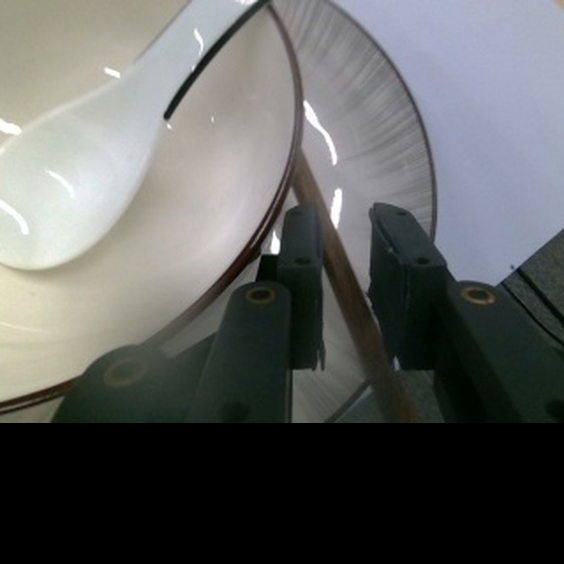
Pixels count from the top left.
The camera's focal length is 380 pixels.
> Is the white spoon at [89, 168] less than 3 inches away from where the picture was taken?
No.
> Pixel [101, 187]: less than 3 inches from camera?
No.
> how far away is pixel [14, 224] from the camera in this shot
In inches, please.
4.5 inches.
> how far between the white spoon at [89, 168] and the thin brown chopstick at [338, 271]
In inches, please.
3.0 inches.
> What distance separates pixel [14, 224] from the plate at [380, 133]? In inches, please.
4.7 inches.
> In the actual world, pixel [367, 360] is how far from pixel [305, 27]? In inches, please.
4.8 inches.
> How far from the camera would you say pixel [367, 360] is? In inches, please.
3.5 inches.
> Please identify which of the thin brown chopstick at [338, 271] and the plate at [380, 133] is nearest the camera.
The thin brown chopstick.
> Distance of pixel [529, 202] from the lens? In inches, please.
6.3 inches.
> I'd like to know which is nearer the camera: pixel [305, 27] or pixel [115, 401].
Pixel [115, 401].
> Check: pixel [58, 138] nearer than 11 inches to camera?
Yes.
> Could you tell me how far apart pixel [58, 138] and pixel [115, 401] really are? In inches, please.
3.4 inches.
